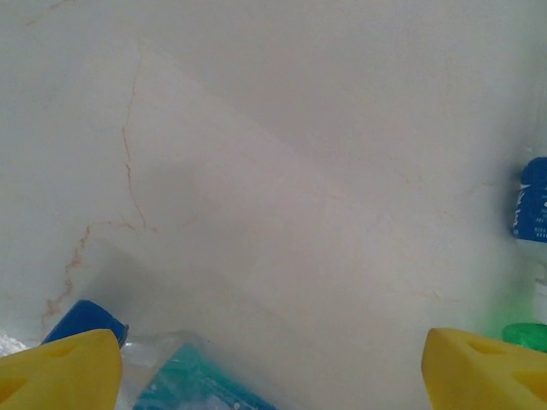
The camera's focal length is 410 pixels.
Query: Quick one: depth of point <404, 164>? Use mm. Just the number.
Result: 224
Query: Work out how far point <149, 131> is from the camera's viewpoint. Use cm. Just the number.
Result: 18.9
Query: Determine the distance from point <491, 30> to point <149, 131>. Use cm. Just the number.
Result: 20.3
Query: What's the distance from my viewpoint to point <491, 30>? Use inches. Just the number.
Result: 9.3
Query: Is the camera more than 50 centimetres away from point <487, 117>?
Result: nope
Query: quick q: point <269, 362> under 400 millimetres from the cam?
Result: yep
